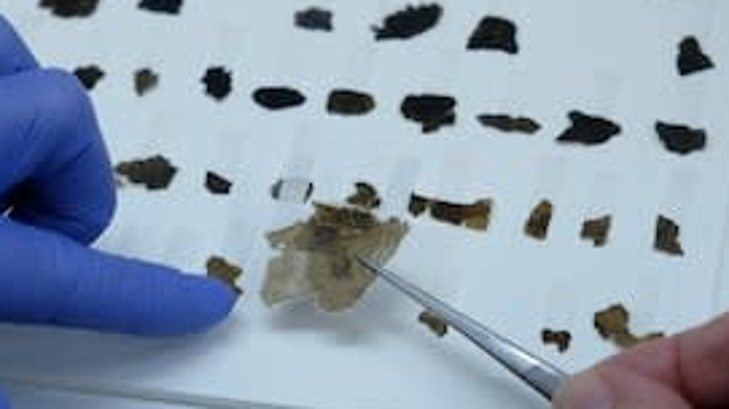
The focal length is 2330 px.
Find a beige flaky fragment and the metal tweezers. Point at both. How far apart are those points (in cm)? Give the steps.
Beige flaky fragment: at (329, 256), depth ≈ 62.7 cm
Metal tweezers: at (482, 337), depth ≈ 60.0 cm
Gap in the image plane ≈ 4.5 cm
Depth gap = 62.7 - 60.0 = 2.7 cm
Distance = √(gap in the image plane² + depth gap²) = √(4.5² + 2.7²) = 5.2 cm
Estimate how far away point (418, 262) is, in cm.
63.2
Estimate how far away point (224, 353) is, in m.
0.616
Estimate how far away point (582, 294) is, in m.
0.621
